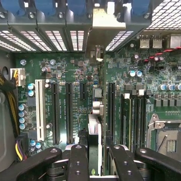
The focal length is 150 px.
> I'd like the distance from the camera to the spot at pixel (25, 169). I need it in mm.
About 78 mm
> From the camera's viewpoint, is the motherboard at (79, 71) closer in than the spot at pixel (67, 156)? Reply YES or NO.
NO
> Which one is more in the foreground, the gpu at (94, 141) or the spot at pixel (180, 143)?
The gpu at (94, 141)
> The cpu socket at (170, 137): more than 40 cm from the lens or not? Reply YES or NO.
NO
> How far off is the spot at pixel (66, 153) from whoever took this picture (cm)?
About 10.5 cm
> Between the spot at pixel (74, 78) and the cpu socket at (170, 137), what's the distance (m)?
About 0.173 m
